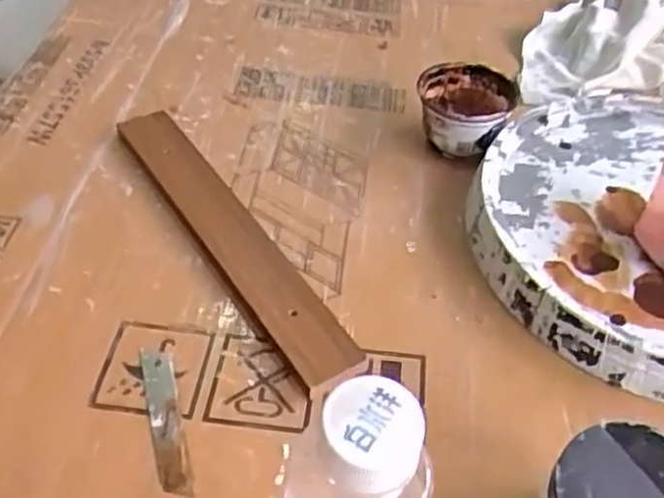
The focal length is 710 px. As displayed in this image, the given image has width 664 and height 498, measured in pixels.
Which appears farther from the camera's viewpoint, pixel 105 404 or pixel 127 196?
pixel 127 196

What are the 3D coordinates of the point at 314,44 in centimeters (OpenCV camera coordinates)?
(-1.7, -19.8, 68.6)

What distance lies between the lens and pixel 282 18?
2.188 feet

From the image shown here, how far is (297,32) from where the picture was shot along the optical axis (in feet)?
2.232

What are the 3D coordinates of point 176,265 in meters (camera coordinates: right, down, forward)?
(-0.106, 0.011, 0.487)

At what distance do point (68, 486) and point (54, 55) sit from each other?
0.413 m

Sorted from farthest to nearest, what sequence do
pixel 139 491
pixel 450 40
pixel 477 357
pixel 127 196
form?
pixel 450 40 > pixel 127 196 > pixel 477 357 > pixel 139 491

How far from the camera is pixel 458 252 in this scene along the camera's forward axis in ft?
1.687

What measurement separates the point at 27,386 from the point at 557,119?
0.427 meters

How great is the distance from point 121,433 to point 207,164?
217 mm

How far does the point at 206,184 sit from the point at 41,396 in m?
0.189

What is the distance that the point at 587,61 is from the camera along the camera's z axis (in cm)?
61.7

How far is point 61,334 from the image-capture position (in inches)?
17.51

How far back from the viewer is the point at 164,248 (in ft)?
1.630

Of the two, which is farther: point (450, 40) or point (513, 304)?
point (450, 40)

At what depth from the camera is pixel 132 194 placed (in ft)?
1.768

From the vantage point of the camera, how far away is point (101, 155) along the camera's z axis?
0.562 m

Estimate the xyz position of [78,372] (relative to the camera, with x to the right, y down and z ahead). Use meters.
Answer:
(-0.152, 0.074, 0.430)

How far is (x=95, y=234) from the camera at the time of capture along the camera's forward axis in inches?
19.92

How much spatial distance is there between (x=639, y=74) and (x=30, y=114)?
0.527 metres

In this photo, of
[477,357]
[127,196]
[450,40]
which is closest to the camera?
[477,357]

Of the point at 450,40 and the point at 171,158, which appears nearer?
the point at 171,158

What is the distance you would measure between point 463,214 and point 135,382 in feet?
0.859
